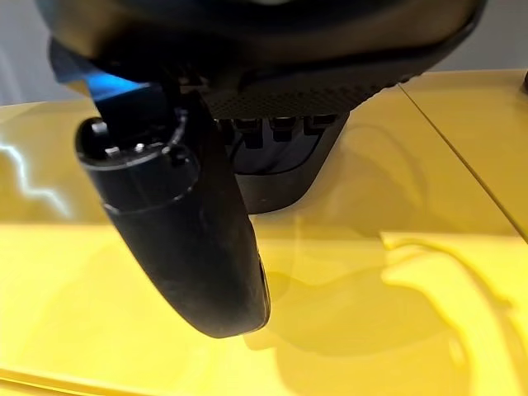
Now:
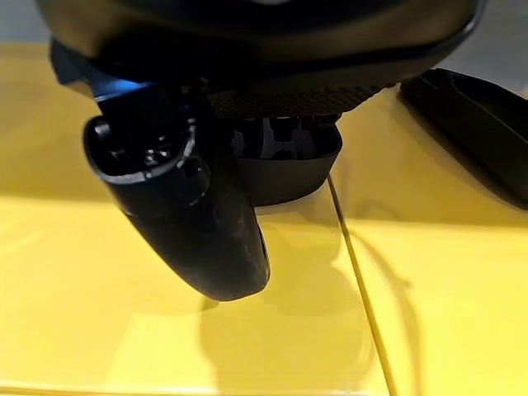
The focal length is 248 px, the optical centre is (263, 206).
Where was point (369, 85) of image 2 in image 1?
on the gripper
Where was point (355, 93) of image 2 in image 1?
on the gripper
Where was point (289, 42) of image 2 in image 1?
on the gripper
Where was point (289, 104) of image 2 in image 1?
on the gripper
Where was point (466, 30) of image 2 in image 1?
on the gripper
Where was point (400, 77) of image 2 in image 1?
on the gripper
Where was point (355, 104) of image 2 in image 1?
on the gripper
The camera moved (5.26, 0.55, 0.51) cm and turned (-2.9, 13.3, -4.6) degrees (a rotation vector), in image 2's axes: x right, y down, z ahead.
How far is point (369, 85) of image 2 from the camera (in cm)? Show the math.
In image 1: it moves with the camera, so can't triangulate
Depth: about 5.9 cm
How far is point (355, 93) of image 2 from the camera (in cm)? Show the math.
In image 1: it moves with the camera, so can't triangulate
Depth: about 6.5 cm
